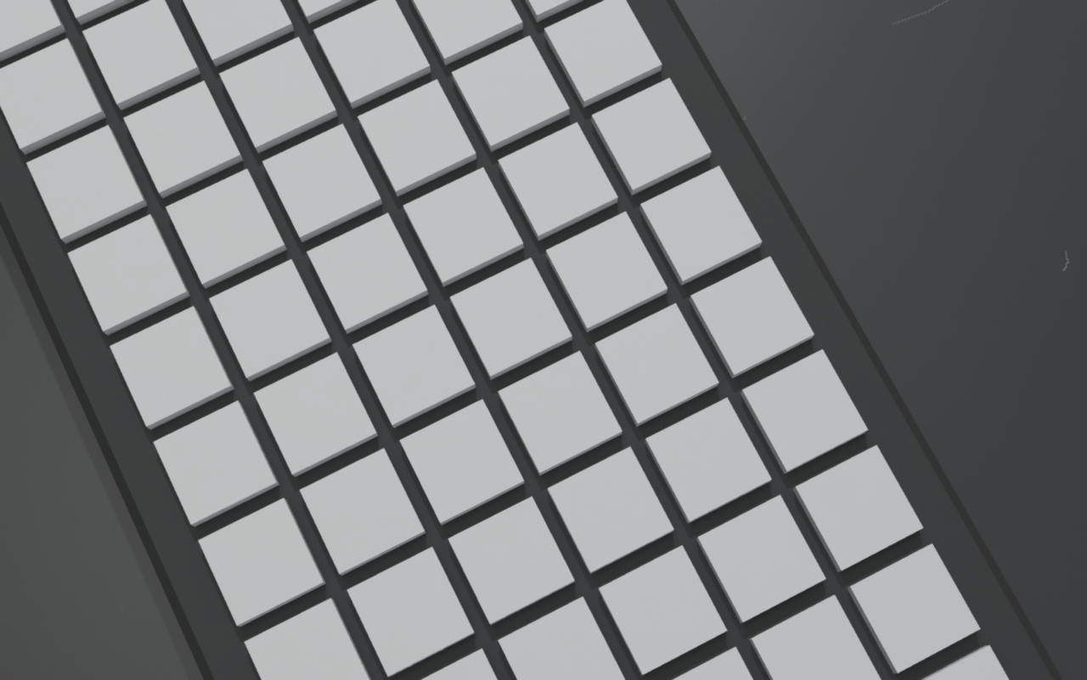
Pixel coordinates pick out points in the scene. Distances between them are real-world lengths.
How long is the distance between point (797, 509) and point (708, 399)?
0.080 feet

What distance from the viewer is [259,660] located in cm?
26.0

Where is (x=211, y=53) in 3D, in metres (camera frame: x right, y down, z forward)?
(-0.061, -0.053, 0.285)

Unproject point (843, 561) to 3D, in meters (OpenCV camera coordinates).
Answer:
(0.051, 0.037, 0.264)

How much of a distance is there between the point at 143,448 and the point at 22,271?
4.1cm

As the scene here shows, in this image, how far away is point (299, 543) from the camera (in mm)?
265

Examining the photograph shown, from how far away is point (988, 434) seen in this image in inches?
11.27

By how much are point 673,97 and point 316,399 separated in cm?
8.4

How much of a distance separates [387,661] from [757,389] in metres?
0.078

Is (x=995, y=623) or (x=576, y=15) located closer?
(x=995, y=623)

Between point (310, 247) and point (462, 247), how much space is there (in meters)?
0.028

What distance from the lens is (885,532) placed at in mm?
265

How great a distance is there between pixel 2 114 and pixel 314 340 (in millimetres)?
73

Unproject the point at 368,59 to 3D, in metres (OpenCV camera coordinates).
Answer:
(-0.032, -0.051, 0.285)

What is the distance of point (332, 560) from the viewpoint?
0.876ft

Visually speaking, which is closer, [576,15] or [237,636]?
[237,636]

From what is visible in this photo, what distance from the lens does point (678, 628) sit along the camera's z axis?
0.857ft

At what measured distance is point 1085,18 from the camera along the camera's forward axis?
0.305 m

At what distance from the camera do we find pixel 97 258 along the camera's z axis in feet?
0.907

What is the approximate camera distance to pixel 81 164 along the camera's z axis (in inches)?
11.04
